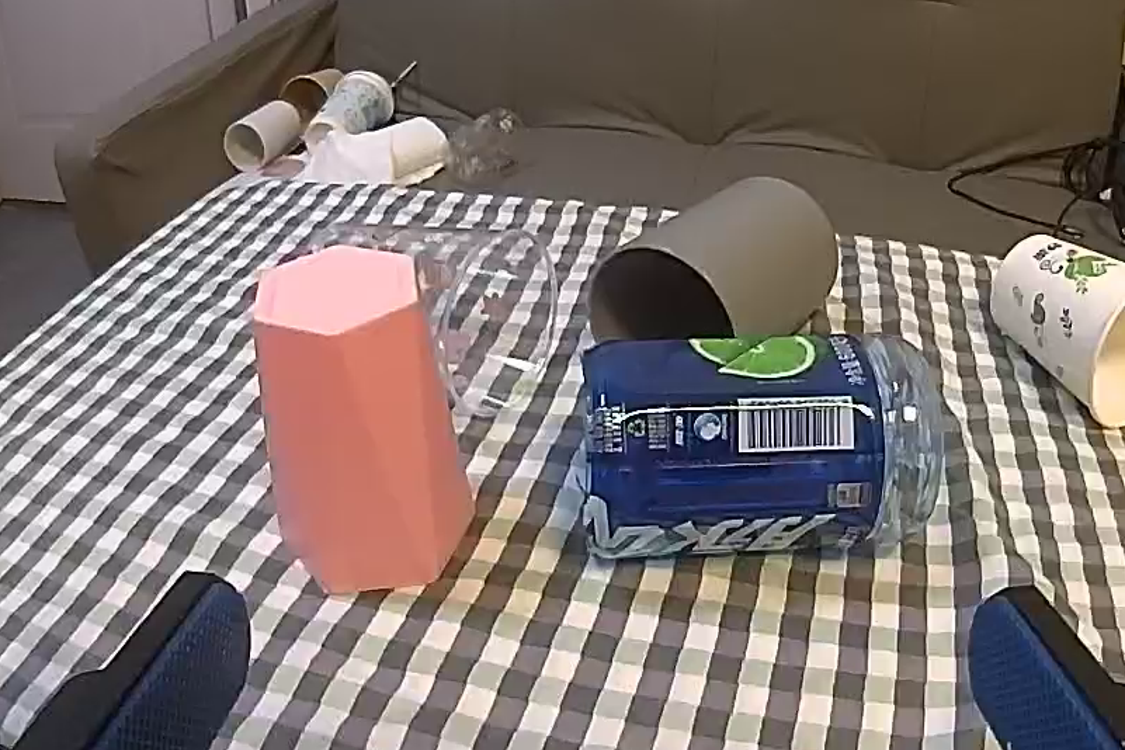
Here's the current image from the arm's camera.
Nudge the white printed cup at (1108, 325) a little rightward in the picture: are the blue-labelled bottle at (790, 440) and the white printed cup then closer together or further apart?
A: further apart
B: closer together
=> A
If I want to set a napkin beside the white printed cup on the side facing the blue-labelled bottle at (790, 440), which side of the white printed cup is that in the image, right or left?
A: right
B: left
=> B
